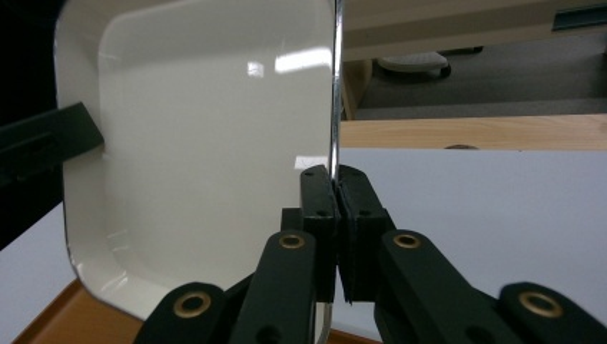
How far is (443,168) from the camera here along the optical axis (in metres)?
0.321

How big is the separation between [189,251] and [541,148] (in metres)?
0.365

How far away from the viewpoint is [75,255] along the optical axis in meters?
0.170

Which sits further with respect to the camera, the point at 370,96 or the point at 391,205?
the point at 370,96

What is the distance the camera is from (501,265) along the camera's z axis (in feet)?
0.747

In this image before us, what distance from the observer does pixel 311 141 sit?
0.409ft

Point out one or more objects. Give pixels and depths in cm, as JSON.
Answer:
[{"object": "plate", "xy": [215, 144], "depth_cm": 15.9}]

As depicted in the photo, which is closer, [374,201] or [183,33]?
[374,201]

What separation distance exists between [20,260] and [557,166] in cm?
61.0

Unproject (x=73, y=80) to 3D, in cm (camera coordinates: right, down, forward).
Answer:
(-12.8, -5.1, 17.2)

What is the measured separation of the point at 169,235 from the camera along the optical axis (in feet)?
0.537

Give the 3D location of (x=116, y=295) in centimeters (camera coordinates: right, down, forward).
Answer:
(-9.6, 6.4, 15.9)

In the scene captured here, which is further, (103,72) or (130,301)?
(103,72)

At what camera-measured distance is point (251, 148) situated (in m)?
0.145

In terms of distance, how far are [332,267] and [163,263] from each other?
119 millimetres

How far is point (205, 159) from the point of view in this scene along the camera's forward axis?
16.1cm

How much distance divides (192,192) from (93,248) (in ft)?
0.224

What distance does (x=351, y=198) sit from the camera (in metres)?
0.083
